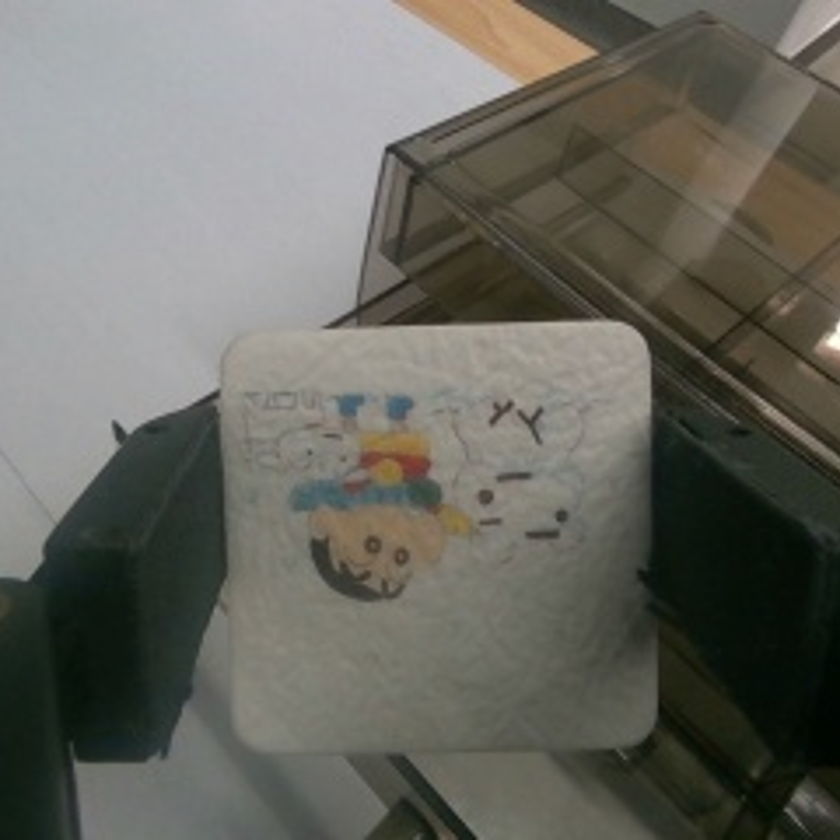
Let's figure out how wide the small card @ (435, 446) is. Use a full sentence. The real width of the small card @ (435, 446) is roughly 4.8 centimeters.
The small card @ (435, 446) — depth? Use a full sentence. As far as I can tell, the small card @ (435, 446) is 8.7 centimeters from the camera.
